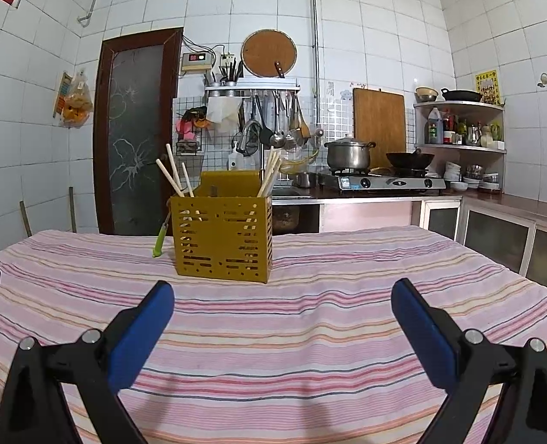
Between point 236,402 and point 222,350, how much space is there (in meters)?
0.07

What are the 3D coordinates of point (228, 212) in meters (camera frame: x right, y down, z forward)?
(-0.066, -0.014, 0.387)

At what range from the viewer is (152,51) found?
1429 mm

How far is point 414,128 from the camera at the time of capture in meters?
1.76

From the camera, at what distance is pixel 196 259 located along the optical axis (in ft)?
1.34

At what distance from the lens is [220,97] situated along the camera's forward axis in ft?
4.70

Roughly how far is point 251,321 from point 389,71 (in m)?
2.04

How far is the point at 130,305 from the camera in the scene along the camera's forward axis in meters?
0.31

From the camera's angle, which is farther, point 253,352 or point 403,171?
point 403,171

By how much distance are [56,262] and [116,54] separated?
1.78 metres

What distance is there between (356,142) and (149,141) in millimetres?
1310

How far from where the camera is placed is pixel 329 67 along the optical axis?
5.204 ft

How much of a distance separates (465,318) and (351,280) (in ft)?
0.59

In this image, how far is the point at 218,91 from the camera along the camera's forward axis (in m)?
1.47

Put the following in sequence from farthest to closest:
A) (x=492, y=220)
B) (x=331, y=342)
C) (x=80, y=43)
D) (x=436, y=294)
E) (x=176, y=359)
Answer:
(x=80, y=43), (x=492, y=220), (x=436, y=294), (x=331, y=342), (x=176, y=359)

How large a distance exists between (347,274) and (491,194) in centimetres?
160.2

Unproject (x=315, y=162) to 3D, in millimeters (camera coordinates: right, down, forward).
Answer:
(275, -390, 1704)

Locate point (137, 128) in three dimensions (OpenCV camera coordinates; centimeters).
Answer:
(-93.0, -61.5, 155.7)

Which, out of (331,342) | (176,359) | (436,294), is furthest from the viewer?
(436,294)

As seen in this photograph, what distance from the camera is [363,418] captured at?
15.1cm

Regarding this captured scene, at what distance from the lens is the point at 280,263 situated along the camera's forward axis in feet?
1.52

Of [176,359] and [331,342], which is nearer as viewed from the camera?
[176,359]
